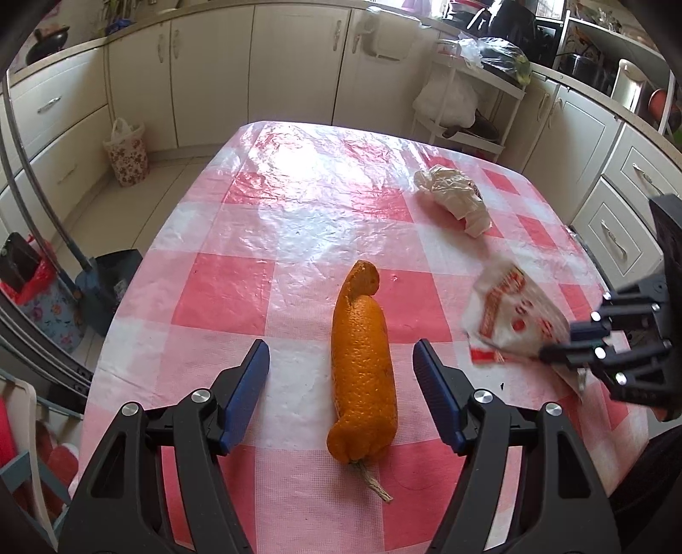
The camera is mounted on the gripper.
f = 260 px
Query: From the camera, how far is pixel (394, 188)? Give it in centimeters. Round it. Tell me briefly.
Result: Estimated at 25 cm.
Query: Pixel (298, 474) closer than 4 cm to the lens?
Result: no
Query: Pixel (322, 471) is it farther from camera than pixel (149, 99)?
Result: no
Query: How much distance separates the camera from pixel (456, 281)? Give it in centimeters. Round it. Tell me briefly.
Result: Around 18 cm.
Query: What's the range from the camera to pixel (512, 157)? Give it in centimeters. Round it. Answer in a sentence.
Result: The camera is 84 cm from pixel (512, 157).
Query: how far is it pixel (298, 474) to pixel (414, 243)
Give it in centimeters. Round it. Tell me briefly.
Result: roughly 17 cm
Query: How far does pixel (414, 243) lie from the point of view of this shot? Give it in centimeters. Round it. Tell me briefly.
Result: About 20 cm from the camera.
